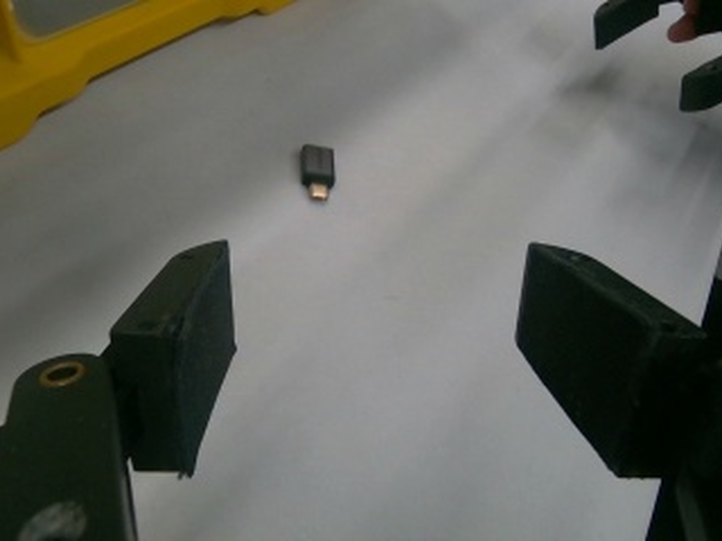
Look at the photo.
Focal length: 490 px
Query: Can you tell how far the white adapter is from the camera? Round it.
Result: I can't tell, because I don't see any white adapter.
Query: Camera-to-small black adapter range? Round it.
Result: 8 in
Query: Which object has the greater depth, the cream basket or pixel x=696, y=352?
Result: I can't spot any cream basket.
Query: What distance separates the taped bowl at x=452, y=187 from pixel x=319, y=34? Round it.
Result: The camera can't see the taped bowl from here.
